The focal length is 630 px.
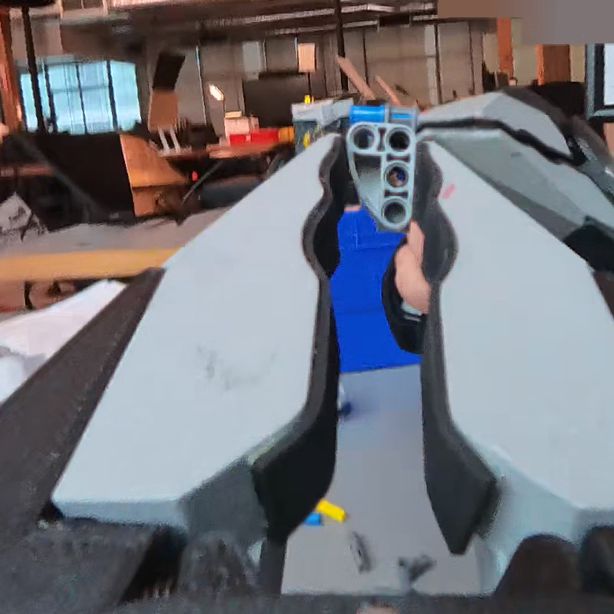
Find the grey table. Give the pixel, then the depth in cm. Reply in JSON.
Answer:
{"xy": [364, 416], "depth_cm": 43.4}

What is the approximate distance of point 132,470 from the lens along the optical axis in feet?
0.24

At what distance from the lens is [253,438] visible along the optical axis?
0.244ft

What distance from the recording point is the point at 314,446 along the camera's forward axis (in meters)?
0.08

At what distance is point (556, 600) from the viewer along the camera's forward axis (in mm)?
55

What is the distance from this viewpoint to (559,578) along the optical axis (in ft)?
0.20

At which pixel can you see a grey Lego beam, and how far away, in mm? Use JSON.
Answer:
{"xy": [385, 179], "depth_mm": 142}

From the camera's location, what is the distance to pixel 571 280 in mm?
89

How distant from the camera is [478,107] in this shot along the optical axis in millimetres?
183

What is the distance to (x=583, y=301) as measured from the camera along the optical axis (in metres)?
0.09

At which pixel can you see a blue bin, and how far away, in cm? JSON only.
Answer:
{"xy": [364, 302], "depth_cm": 48.4}
